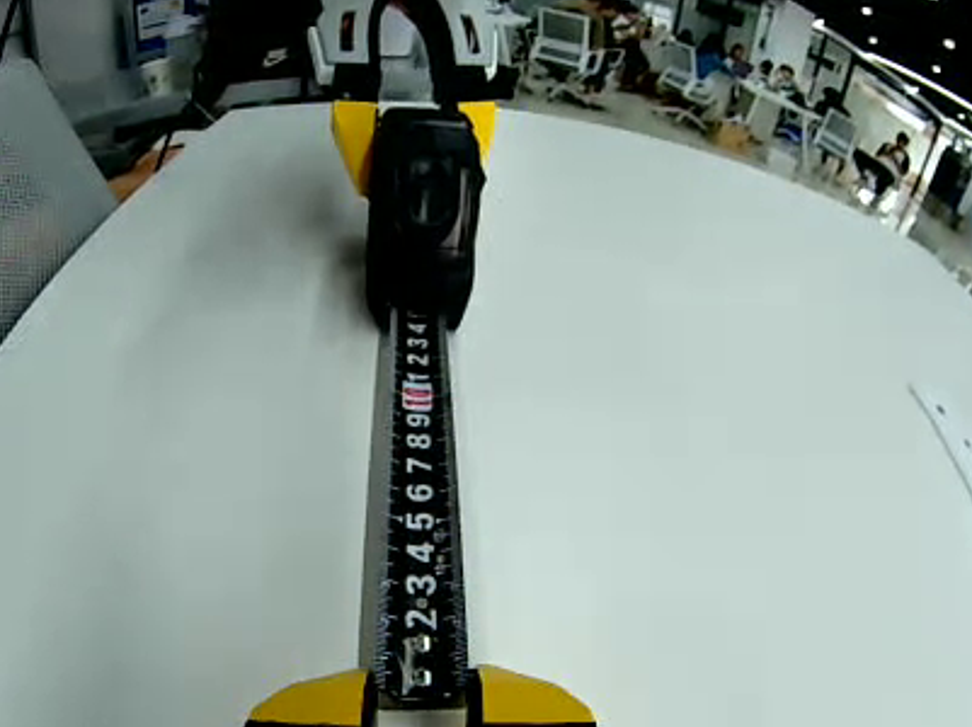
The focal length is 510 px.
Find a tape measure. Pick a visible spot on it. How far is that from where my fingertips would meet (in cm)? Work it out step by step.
Where the fingertips would meet: at (439, 654), depth ≈ 12.5 cm
Tape measure: at (420, 624), depth ≈ 12.4 cm
Forward = object depth − fingertip depth = 12.4 − 12.5 = -0.1 cm
Right of the fingertips ≈ -0.5 cm
Down from the fingertips ≈ -1.0 cm
Distance = √(forward² + right² + down²) = √((-0.1)² + (-0.5)² + (-1.0)²) = 1.1 cm
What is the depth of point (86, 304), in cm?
22.9
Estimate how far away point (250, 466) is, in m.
0.162
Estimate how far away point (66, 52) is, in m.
1.462
